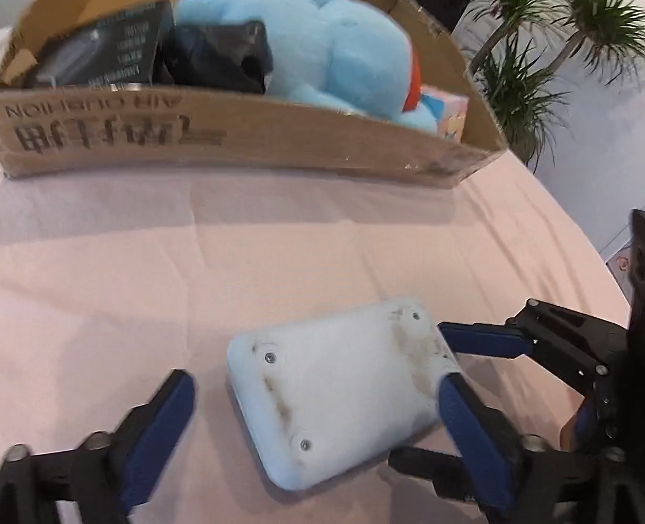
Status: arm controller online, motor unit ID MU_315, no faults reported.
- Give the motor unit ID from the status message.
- MU_315
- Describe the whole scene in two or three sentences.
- A white, rounded rectangular object with screws and dark smudges lies on a pale pink cloth, with black gripper fingers with blue pads around it. Behind it is a cardboard box holding a light blue plush item and some black items. A green plant stands in the background against a pale wall.
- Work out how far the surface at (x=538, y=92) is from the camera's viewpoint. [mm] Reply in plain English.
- I'd estimate 1155 mm.
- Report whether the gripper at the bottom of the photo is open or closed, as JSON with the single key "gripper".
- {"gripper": "open"}
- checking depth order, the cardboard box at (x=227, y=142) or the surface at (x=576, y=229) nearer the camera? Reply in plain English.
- The cardboard box at (x=227, y=142) is closer.
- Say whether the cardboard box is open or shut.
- Open
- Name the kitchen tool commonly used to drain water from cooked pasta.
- A colander
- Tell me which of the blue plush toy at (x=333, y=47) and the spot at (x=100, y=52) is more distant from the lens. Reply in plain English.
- Farther: the blue plush toy
